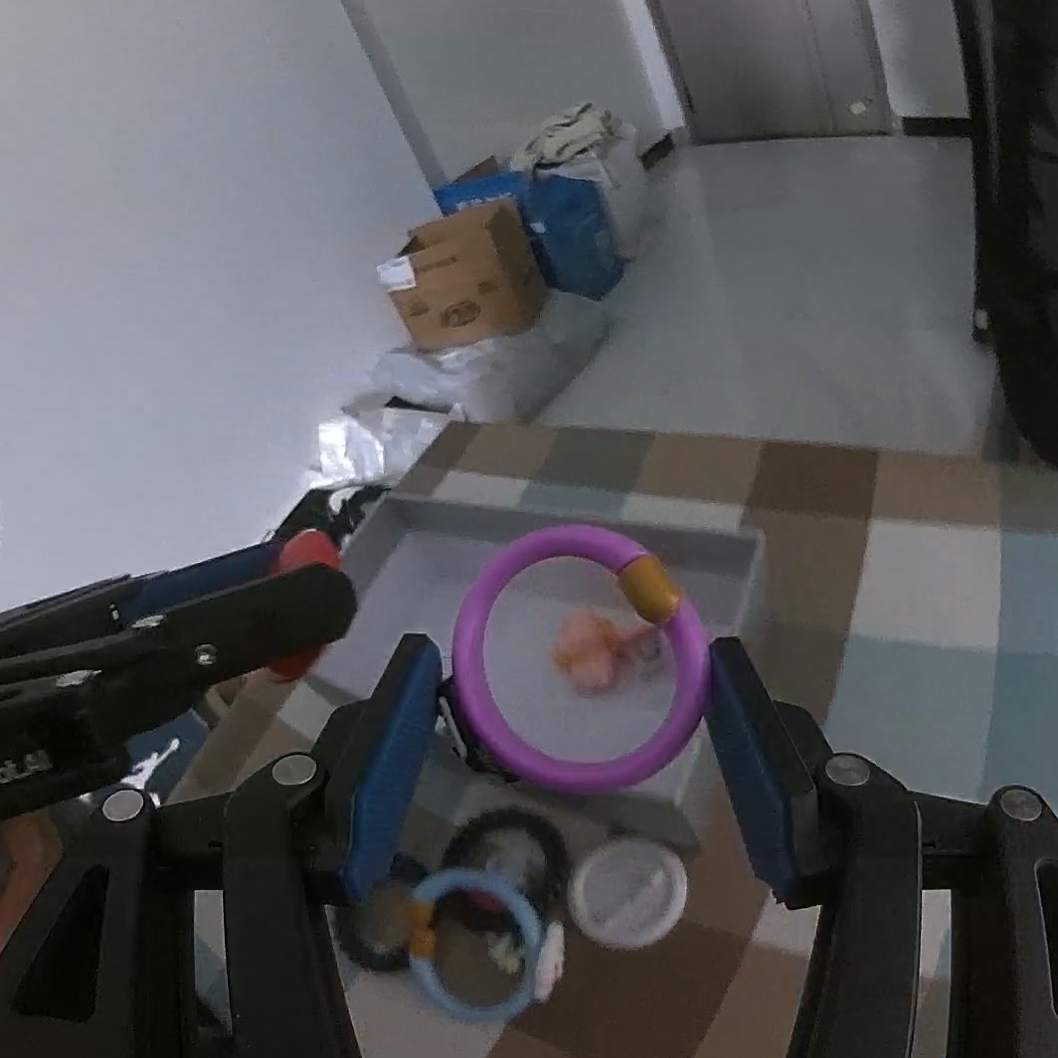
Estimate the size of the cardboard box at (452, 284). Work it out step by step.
True span ≈ 29.3 cm
Edges: (394, 306), (533, 255)
Span in the image = √((533 − 394)² + (306 − 255)²) = 148 px
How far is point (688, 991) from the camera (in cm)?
14.7
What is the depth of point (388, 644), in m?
0.292
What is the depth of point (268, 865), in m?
0.057
